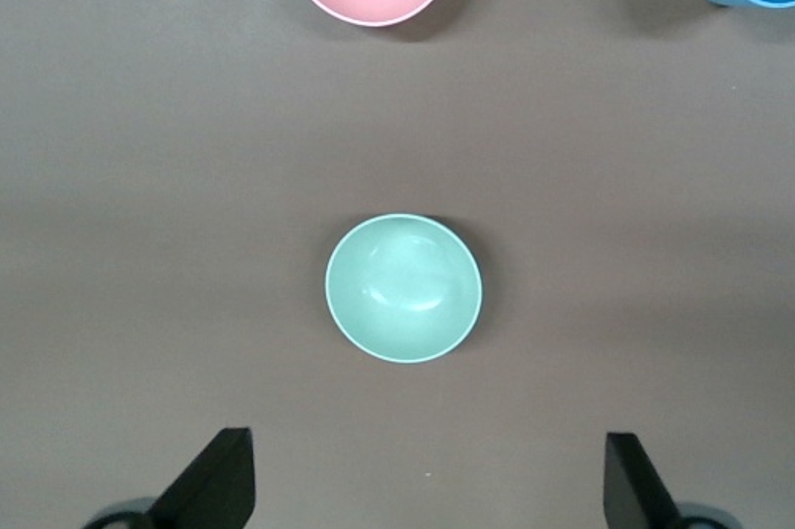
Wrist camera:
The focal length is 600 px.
Question: Please report the distance between the fingertips and the pale green bowl at (402,280). (Unit: cm) A rough figure will do.
Answer: It's 41 cm.

